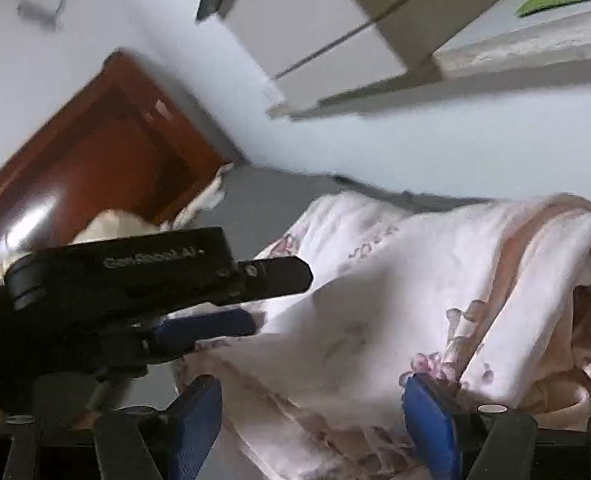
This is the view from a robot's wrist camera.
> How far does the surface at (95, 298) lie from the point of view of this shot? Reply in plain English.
Measured from the camera, the surface at (95, 298) is 8 inches away.
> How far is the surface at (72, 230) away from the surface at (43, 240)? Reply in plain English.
The 3D distance between the surface at (72, 230) and the surface at (43, 240) comes to 5 inches.
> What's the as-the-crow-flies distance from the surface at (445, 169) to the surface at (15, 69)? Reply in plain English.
The distance of the surface at (445, 169) from the surface at (15, 69) is about 73 inches.
